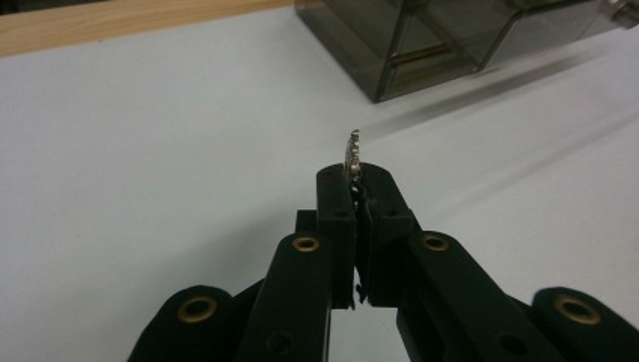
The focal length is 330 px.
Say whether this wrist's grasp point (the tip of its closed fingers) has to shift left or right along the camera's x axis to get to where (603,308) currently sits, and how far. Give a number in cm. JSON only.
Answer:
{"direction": "right", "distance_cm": 4.1}

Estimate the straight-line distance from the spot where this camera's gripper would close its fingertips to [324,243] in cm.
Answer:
4.3

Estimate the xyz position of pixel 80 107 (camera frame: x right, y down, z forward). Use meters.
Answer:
(-0.158, -0.049, 0.215)

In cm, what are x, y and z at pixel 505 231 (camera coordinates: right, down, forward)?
(11.0, 3.0, 19.3)

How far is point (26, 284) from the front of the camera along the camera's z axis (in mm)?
152

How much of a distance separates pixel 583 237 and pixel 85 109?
0.326m

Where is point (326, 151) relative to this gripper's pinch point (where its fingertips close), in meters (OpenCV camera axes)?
(-0.005, -0.027, 0.100)

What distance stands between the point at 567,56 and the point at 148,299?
1.284 ft

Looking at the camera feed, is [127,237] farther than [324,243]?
Yes

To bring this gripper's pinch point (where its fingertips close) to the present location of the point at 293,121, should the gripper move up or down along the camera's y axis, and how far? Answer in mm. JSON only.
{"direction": "up", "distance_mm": 49}

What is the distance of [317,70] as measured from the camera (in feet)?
0.850

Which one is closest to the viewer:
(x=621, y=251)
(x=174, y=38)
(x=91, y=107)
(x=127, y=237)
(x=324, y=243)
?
(x=324, y=243)

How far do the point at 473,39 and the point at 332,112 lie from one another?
0.103m

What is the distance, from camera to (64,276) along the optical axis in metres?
0.155

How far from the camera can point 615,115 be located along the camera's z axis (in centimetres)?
26.6

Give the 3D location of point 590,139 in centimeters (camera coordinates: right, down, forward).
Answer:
(20.4, -3.2, 24.5)

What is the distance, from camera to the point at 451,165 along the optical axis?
218 millimetres

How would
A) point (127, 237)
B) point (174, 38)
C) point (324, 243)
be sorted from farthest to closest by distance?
point (174, 38), point (127, 237), point (324, 243)

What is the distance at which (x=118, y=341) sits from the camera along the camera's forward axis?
0.143m

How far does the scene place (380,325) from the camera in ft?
0.515

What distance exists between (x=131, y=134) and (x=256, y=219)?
0.101m

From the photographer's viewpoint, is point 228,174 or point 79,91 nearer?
point 228,174

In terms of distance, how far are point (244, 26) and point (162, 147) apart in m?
0.141

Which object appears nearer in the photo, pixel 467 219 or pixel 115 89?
pixel 467 219

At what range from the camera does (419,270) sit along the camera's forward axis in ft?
0.220

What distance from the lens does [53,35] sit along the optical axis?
27.7 cm

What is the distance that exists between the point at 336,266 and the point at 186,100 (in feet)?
0.634
